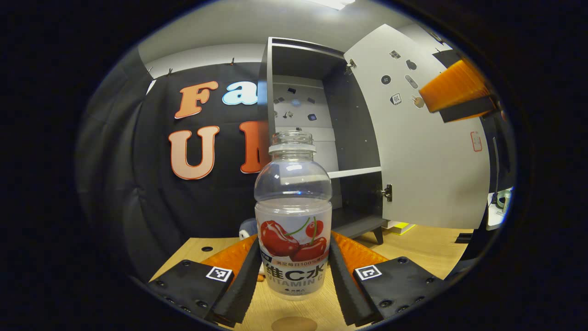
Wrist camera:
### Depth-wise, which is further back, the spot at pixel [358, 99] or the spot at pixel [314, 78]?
the spot at pixel [314, 78]

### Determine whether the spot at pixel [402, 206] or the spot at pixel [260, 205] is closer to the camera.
the spot at pixel [260, 205]

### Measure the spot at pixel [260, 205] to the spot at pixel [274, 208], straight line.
14 millimetres

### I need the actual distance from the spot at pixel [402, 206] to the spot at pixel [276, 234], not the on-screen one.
420 millimetres

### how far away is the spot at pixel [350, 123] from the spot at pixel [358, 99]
126 millimetres

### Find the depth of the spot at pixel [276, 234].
93 millimetres

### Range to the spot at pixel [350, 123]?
584 millimetres

